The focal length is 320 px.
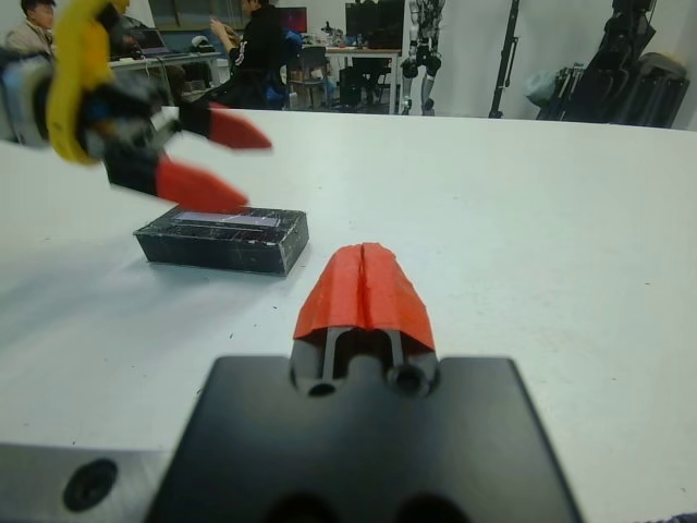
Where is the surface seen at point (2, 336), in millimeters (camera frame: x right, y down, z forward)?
(-212, 32, 186)

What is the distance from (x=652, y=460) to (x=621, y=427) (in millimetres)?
16

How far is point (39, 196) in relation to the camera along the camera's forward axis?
1.145ft

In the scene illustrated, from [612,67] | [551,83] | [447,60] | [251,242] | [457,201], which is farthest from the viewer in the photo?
[447,60]

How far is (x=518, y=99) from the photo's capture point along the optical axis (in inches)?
113.95

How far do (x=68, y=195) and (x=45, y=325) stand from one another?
0.235m

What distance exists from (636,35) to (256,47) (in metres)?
2.055

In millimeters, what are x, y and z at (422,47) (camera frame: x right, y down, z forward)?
(451, -1684, 2320)

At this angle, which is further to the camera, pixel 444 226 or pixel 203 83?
pixel 203 83

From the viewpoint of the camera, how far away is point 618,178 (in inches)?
14.93

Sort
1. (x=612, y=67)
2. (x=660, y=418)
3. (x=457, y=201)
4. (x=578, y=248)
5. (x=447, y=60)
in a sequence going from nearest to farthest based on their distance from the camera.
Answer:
(x=660, y=418), (x=578, y=248), (x=457, y=201), (x=612, y=67), (x=447, y=60)

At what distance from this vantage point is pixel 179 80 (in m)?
2.797

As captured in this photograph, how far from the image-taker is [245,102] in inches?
87.80

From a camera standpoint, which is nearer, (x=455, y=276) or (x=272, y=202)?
(x=455, y=276)

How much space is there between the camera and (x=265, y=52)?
83.55 inches

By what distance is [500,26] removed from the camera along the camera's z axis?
2.675 m

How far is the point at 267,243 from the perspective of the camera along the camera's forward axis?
8.66 inches

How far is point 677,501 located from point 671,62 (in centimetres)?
323.4

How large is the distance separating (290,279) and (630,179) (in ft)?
1.349

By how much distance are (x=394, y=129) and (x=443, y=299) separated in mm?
437

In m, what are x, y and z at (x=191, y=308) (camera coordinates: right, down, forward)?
(-0.106, 0.017, 0.205)

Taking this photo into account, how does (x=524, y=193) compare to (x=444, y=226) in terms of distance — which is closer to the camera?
(x=444, y=226)

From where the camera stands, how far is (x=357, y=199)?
0.335 meters
